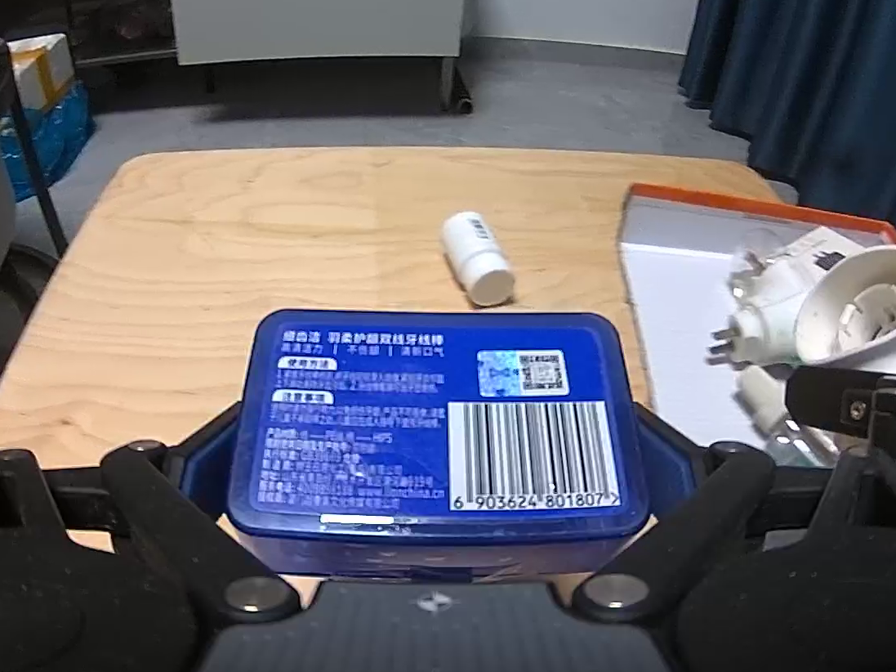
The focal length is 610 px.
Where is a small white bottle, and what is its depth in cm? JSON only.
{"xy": [479, 266], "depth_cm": 32.7}
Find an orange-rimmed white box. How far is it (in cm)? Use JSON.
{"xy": [679, 240], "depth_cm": 38.5}
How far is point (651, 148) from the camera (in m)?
1.329
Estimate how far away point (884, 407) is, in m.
0.107
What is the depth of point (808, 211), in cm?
36.5
